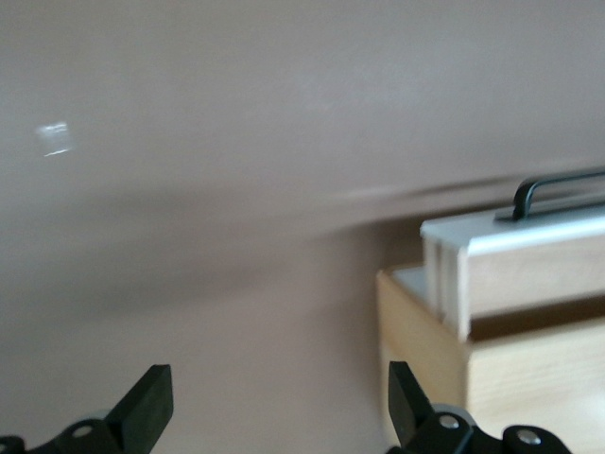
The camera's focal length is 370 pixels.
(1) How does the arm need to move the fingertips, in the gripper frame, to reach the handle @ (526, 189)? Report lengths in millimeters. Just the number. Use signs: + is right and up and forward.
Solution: (203, 85, 162)
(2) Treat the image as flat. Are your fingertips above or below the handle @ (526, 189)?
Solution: below
